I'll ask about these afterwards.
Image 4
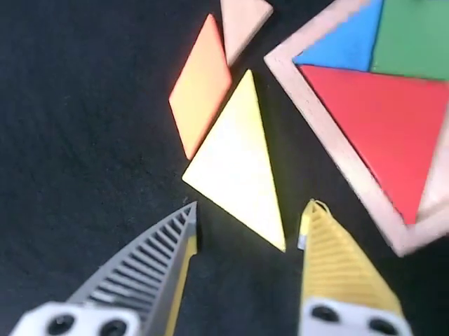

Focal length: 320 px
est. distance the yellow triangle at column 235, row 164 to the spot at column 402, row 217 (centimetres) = 8.6
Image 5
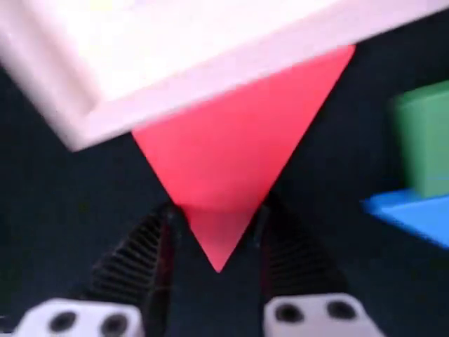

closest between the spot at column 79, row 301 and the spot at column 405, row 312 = spot at column 79, row 301
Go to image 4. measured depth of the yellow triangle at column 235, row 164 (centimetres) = 16.6
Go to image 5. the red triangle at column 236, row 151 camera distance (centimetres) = 11.3
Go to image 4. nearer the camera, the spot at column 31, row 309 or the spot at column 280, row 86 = spot at column 280, row 86
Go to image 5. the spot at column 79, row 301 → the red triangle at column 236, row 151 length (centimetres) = 6.5
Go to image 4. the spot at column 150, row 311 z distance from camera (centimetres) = 7.8
